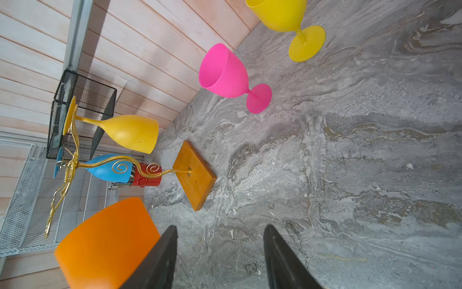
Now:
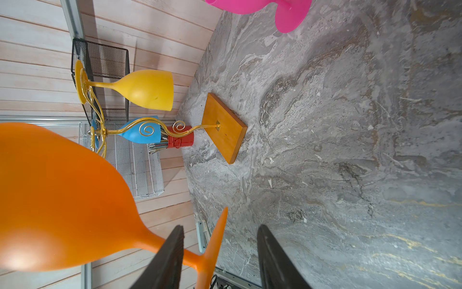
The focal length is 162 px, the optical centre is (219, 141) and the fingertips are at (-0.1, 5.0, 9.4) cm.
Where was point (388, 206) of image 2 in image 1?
[318, 259]
